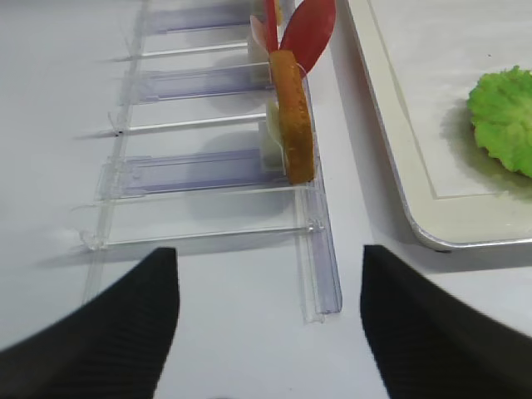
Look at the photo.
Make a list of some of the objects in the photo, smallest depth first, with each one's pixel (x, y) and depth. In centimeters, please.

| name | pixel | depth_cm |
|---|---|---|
| orange sponge | [294, 116] | 25.7 |
| white tray | [505, 218] | 30.3 |
| green lettuce | [499, 105] | 33.9 |
| red spoon | [273, 36] | 35.5 |
| red spoon | [309, 30] | 35.9 |

